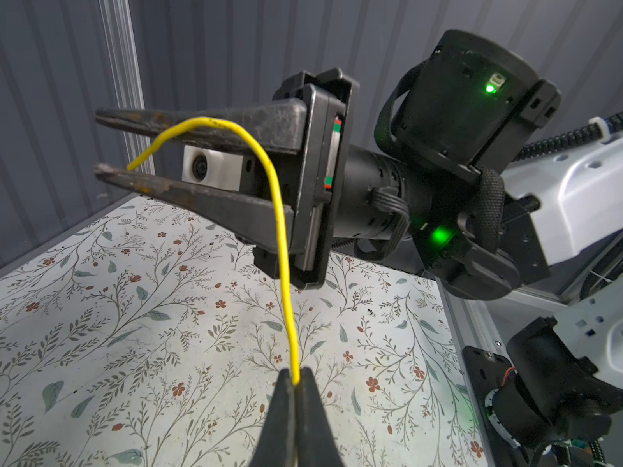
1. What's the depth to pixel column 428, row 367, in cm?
40.3 cm or so.
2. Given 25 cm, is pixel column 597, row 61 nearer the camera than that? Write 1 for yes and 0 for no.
0
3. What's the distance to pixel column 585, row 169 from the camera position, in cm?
Close to 16.9 cm.
